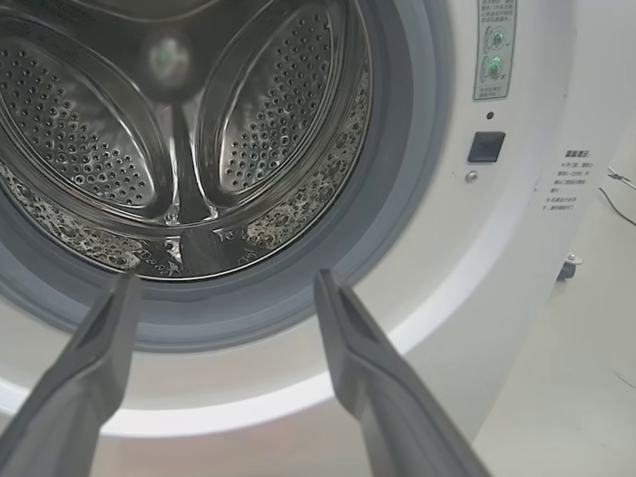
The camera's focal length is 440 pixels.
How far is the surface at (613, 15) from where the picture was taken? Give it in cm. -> Somewhere near 28.0 cm.
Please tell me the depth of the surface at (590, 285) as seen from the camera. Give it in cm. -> I'd estimate 110.0 cm.
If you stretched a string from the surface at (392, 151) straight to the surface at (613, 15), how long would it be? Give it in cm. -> My estimate is 13.8 cm.
